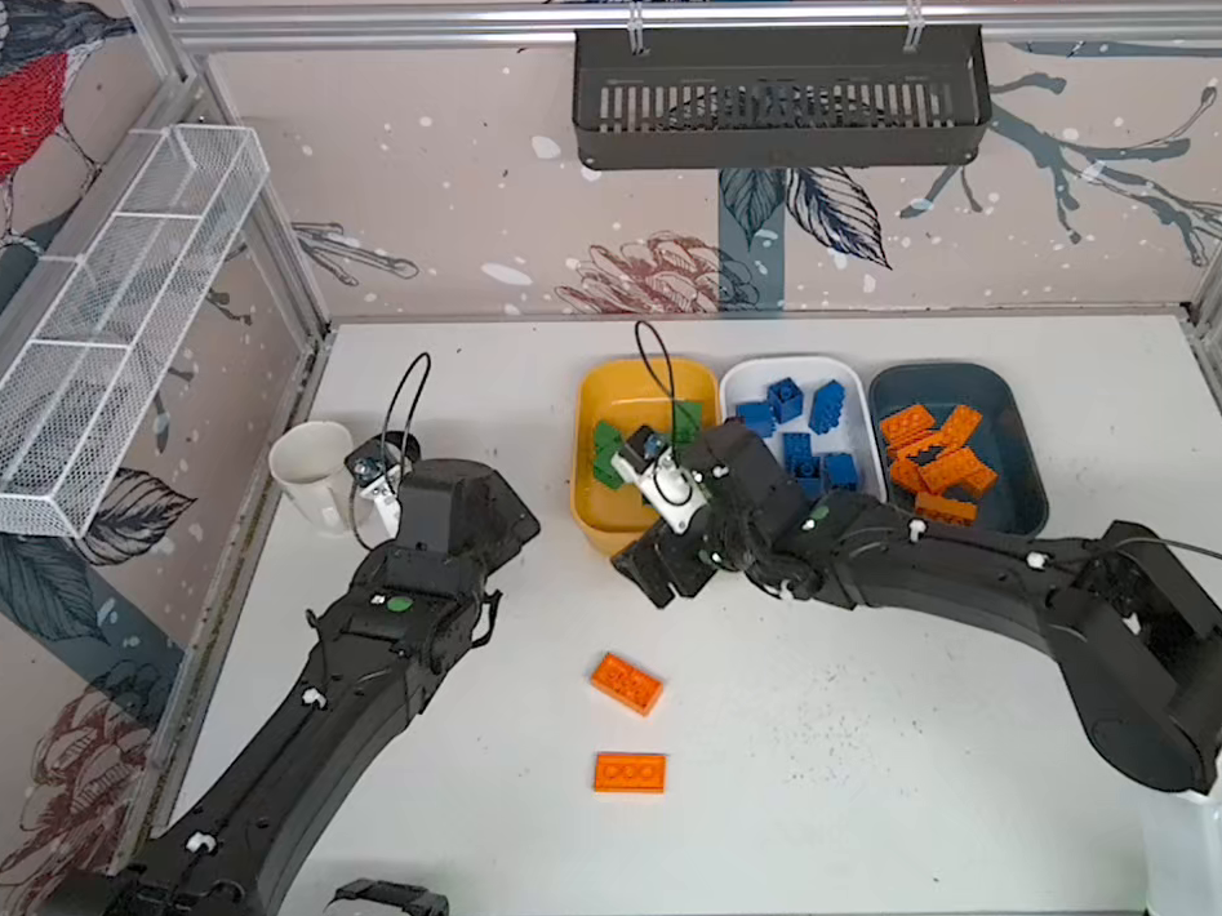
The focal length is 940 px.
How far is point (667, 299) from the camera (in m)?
1.26
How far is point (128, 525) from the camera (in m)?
0.90
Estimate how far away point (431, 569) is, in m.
0.65
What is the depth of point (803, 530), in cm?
69.9
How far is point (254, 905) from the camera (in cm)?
42.4
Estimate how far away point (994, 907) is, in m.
0.80
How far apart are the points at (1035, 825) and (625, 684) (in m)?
0.39
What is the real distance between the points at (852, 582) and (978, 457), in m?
0.45
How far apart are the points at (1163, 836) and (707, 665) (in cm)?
44.4
